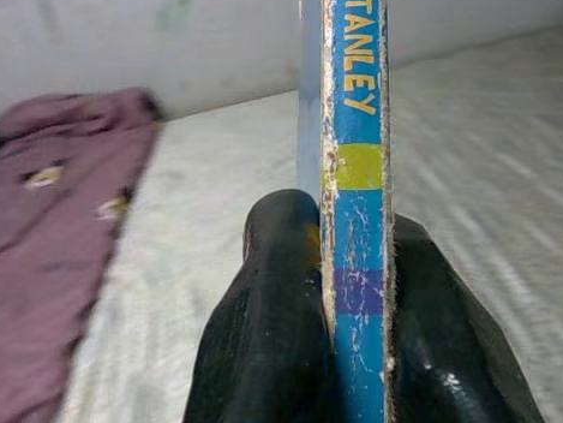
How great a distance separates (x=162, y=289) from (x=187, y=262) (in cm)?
6.5

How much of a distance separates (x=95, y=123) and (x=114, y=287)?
66.7cm

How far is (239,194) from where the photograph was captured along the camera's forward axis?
959 mm

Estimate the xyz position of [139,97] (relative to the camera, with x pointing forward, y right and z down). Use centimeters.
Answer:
(129.5, -37.4, -30.1)

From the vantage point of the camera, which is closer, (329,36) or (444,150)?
(329,36)

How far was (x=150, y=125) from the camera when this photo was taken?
130.6 cm

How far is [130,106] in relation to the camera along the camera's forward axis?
1289 millimetres

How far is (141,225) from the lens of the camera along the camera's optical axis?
93.9 centimetres

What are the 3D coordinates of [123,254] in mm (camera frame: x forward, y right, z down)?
(873, -278, 74)

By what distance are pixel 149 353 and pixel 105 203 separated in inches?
16.91

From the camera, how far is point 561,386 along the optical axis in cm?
48.5

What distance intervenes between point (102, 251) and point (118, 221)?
0.098m

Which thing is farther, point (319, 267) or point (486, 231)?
point (486, 231)

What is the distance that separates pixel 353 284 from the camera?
0.065 meters

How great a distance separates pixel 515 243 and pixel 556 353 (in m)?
0.193

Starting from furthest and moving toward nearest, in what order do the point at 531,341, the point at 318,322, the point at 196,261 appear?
the point at 196,261, the point at 531,341, the point at 318,322

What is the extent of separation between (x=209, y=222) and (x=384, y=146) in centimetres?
83.8

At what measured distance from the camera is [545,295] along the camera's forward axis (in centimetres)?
58.5

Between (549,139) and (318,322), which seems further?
(549,139)

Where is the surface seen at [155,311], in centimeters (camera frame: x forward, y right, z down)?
(72.4, -18.3, 14.5)

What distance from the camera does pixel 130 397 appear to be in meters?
0.603

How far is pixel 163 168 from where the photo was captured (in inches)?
44.86

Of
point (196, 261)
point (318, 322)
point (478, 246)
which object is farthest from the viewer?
point (196, 261)
